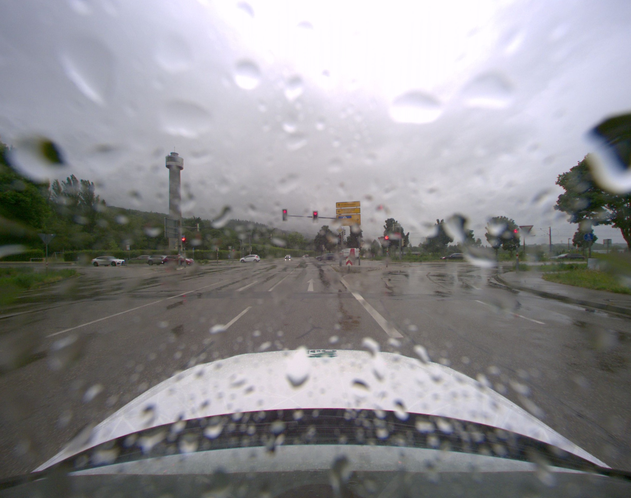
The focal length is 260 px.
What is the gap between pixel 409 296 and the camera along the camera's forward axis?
8.99 m

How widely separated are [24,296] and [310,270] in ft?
54.5

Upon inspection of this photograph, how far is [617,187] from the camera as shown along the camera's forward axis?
17493mm

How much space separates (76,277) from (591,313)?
96.5 feet

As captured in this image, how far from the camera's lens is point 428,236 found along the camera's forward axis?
72.8 m

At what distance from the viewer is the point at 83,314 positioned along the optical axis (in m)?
6.56

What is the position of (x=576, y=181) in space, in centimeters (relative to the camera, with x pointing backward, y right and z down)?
(-1961, 1956, -496)

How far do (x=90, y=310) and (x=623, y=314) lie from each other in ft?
47.1

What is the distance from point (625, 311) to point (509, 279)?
7.61 meters

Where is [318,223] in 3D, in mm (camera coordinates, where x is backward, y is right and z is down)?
(-28144, 238, -2793)

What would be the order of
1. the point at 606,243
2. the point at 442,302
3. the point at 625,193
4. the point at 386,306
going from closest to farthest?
the point at 386,306
the point at 442,302
the point at 625,193
the point at 606,243

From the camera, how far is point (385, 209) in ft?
88.6

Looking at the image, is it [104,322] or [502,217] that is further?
[502,217]

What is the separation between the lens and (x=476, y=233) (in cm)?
6735

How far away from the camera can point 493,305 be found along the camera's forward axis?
7.53 metres

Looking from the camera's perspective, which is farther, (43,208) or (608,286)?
(43,208)

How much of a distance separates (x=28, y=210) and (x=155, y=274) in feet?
33.0

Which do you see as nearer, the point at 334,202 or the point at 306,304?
the point at 306,304

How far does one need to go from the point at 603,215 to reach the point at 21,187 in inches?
1745

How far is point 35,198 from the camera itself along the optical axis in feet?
64.2

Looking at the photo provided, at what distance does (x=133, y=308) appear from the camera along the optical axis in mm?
7014

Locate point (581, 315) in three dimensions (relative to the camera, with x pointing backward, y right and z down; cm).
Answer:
(-652, 668, 164)

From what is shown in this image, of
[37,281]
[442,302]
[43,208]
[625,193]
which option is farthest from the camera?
[43,208]
